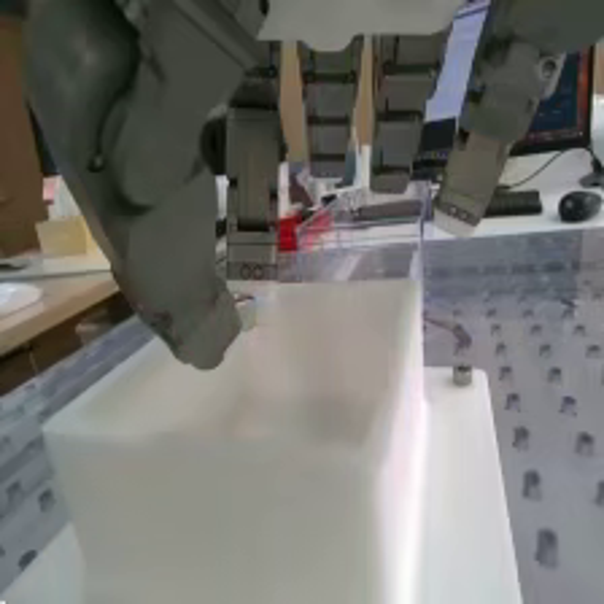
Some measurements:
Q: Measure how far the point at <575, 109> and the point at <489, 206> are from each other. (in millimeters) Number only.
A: 292
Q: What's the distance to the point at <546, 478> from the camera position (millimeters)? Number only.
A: 151
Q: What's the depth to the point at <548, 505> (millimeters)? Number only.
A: 140
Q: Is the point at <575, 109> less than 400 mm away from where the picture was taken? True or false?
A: false
